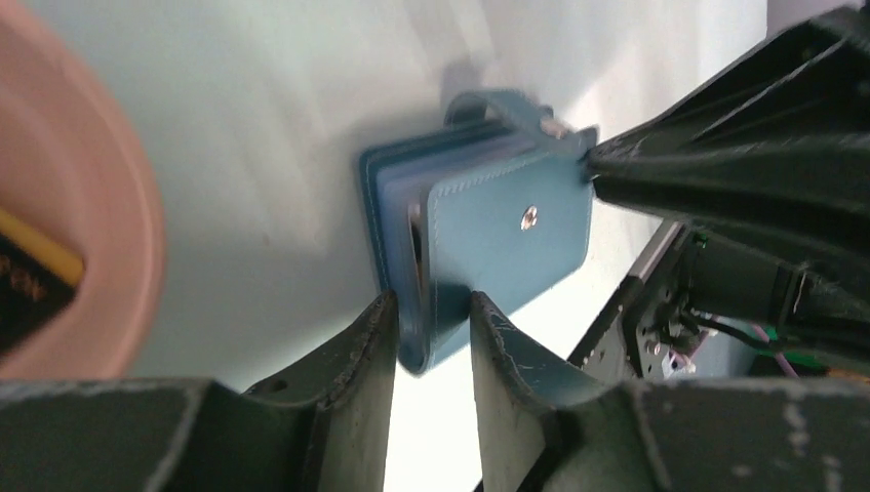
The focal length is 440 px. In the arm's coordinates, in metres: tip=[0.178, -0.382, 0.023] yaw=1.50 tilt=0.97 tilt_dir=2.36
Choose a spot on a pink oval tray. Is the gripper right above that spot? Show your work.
Pink oval tray: pixel (77, 178)
Spot straight below the gripper: (432, 300)
Offset right in the picture ~ -0.088 m
Offset up in the picture ~ 0.044 m
Picture right, in the arm's axes = (cos(yaw), sin(yaw)) = (cos(1.50), sin(1.50)) = (0.071, 0.997)
Picture up, in the arm's axes = (-sin(yaw), cos(yaw)) = (-0.997, 0.071)
Move = offset right * picture right + offset up * picture up = -0.088 * (0.071, 0.997) + 0.044 * (-0.997, 0.071) = (-0.050, -0.085) m
Target = tip + move = (0.178, -0.382) + (-0.050, -0.085) = (0.128, -0.467) m
Distance to move = sqrt((-0.050)**2 + (-0.085)**2) = 0.099 m
Lined up (within 0.02 m)? 0.099 >= 0.02, so no
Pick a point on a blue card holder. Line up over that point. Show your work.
Blue card holder: pixel (478, 189)
Spot straight below the gripper: (432, 300)
Offset right in the picture ~ 0.003 m
Offset up in the picture ~ 0.038 m
Picture right, in the arm's axes = (cos(yaw), sin(yaw)) = (cos(1.50), sin(1.50)) = (0.071, 0.997)
Picture up, in the arm's axes = (-sin(yaw), cos(yaw)) = (-0.997, 0.071)
Move = offset right * picture right + offset up * picture up = 0.003 * (0.071, 0.997) + 0.038 * (-0.997, 0.071) = (-0.038, 0.006) m
Target = tip + move = (0.178, -0.382) + (-0.038, 0.006) = (0.140, -0.376) m
Distance to move = sqrt((-0.038)**2 + 0.006**2) = 0.038 m
Lined up before the move (within 0.02 m)? 0.038 >= 0.02, so no
